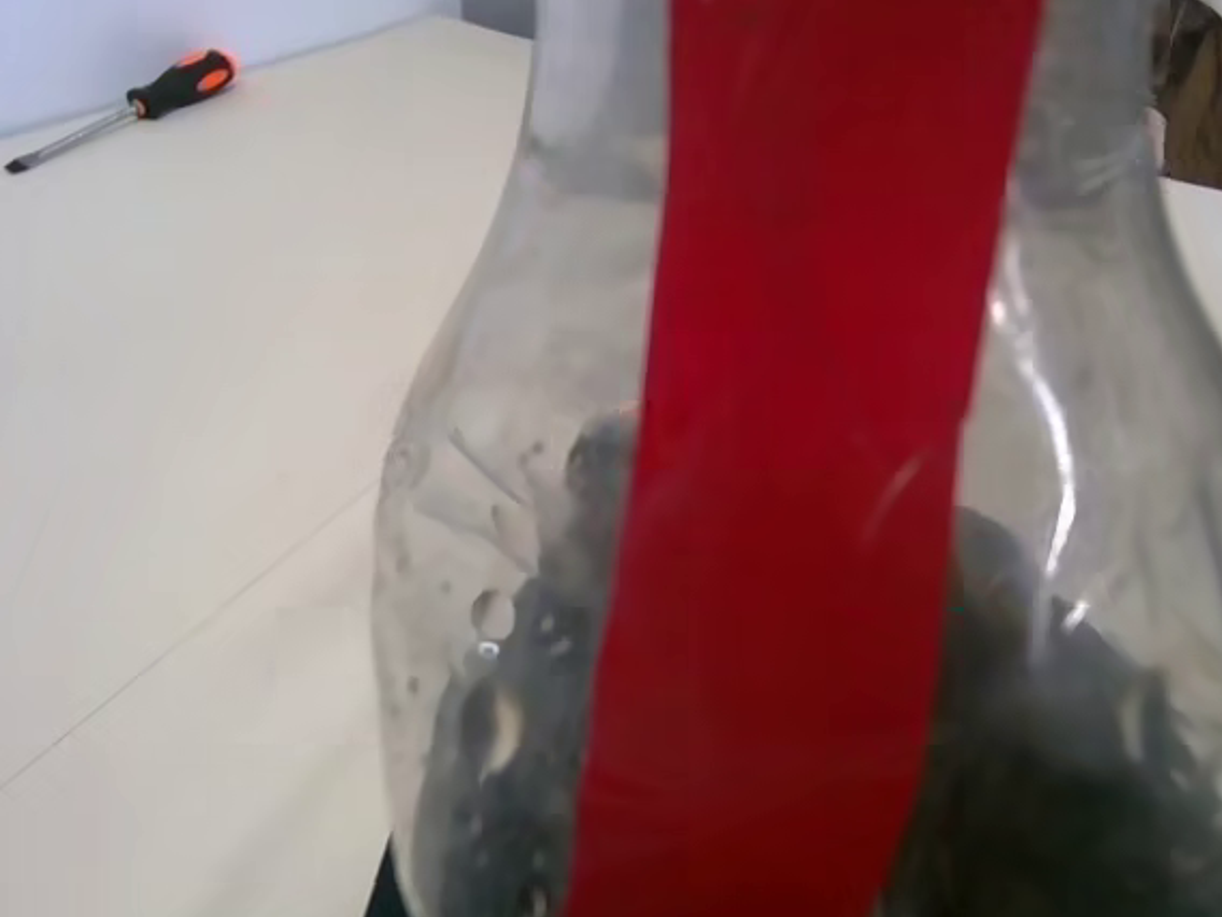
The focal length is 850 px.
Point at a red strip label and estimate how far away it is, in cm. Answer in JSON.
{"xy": [818, 459], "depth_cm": 6.8}
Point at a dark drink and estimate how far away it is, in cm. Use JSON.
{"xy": [1057, 782], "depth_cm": 6.2}
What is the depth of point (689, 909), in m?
0.061
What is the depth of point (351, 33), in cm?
75.7
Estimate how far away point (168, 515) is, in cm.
29.4
